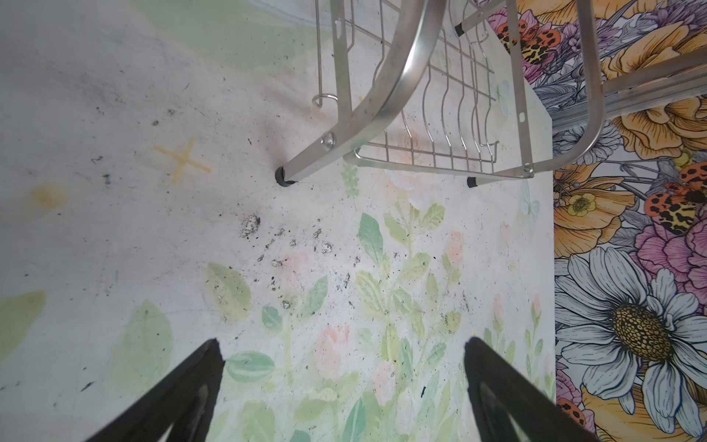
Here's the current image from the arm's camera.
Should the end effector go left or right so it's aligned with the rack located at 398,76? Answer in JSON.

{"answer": "right"}

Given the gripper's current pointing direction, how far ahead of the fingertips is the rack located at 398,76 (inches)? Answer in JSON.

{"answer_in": 1.7}

